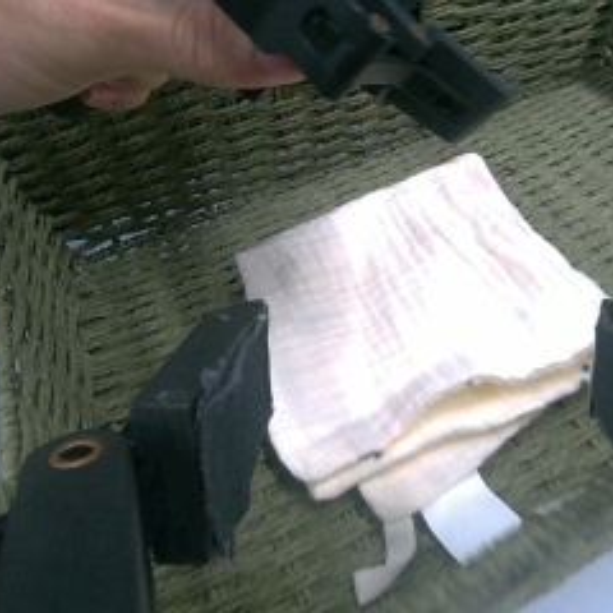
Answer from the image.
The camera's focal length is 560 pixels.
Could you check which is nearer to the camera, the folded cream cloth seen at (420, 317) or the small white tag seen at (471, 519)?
Going with the small white tag.

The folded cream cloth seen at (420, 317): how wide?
I'd put it at 0.145 m.

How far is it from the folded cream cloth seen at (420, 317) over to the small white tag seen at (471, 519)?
That's roughly 0.086 m.

